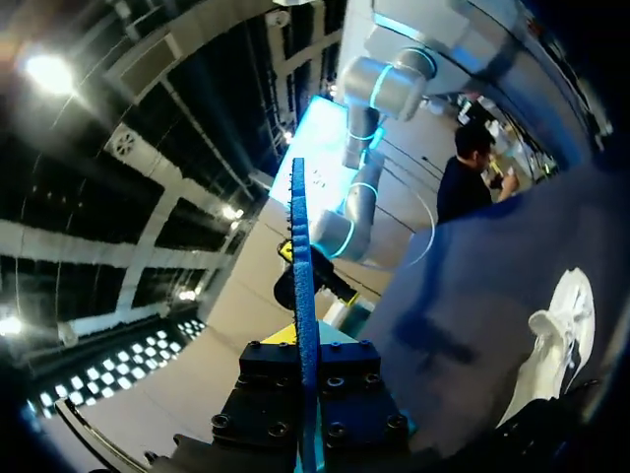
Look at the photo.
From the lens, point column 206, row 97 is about 2.976 m away.
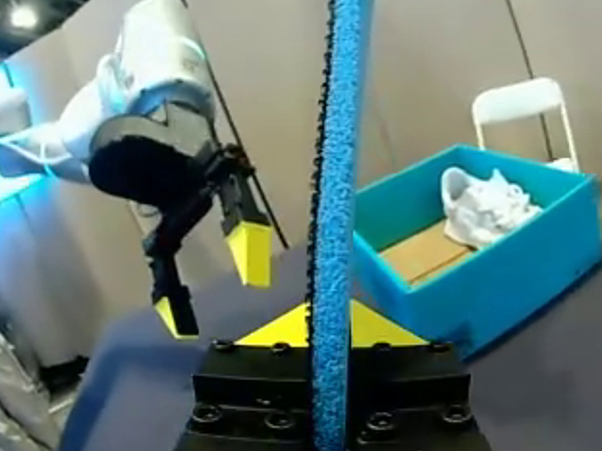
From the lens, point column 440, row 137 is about 1.873 m away.
